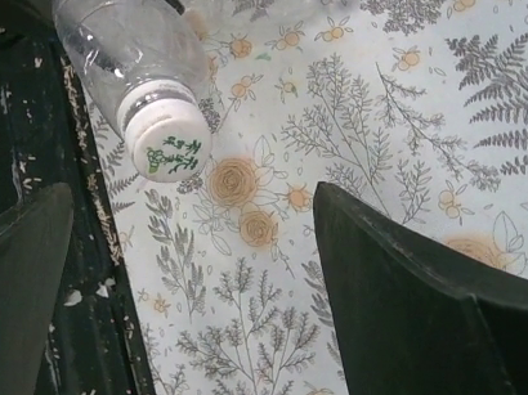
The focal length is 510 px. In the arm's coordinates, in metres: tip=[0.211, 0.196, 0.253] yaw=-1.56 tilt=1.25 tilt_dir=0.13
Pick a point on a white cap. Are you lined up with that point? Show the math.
White cap: at (166, 135)
Spot straight below the gripper: (317, 267)
Offset right in the picture ≈ -0.014 m
Offset up in the picture ≈ 0.023 m
Picture right, in the arm's axes = (cos(yaw), sin(yaw)) = (cos(-1.56), sin(-1.56)) = (0.011, -1.000)
Picture up, in the arm's axes = (-sin(yaw), cos(yaw)) = (1.000, 0.011)
Move = offset right × picture right + offset up × picture up = -0.014 × (0.011, -1.000) + 0.023 × (1.000, 0.011) = (0.023, 0.014) m
Target = tip + move = (0.211, 0.196) + (0.023, 0.014) = (0.234, 0.210) m
Length of the move = √(0.023² + 0.014²) = 0.027 m
Lined up (within 0.02 m)? 0.027 ≥ 0.02, so no
